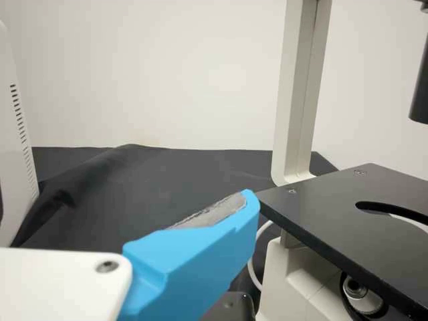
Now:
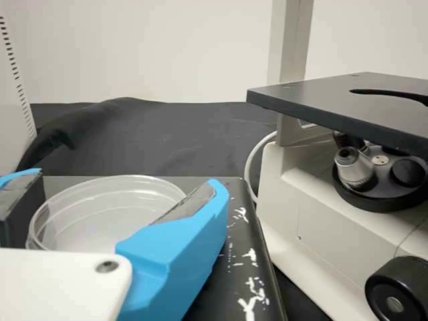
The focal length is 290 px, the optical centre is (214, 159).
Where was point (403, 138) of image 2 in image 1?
[415, 308]
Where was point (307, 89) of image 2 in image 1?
[312, 195]
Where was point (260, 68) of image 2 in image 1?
[263, 120]
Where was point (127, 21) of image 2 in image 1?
[135, 74]
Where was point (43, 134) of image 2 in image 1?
[45, 195]
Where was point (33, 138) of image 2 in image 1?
[34, 199]
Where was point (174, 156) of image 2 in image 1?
[175, 218]
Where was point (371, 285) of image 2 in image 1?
out of view
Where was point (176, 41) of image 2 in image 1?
[181, 92]
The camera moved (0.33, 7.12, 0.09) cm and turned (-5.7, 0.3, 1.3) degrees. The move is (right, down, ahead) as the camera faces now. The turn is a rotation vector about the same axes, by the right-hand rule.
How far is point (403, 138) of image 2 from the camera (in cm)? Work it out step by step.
In image 1: (415, 308)
Lens distortion: small
Corrected for the turn = (415, 308) rotated by (5.7, -0.3, -1.3) degrees = (407, 268)
Disparity in y = 268 - 138 = 130 px
Pixels from centre = 268 - 159 = 109 px
Depth = (focal length · move down - pixels from centre · move ahead) / disparity = (290 · 7.12 - 109 · 0.09) / 130 = (2064.8 - 9.81) / 130 = 2054.99 / 130 = 15.8 cm
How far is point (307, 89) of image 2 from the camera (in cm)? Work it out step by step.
In image 1: (312, 195)
Lens distortion: small
Corrected for the turn = (312, 195) rotated by (5.7, -0.3, -1.3) degrees = (310, 164)
Disparity in y = 164 - 89 = 75 px
Pixels from centre = 164 - 159 = 5 px
Depth = (focal length · move down - pixels from centre · move ahead) / disparity = (290 · 7.12 - 5 · 0.09) / 75 = (2064.8 - 0.45) / 75 = 2064.35 / 75 = 27.5 cm
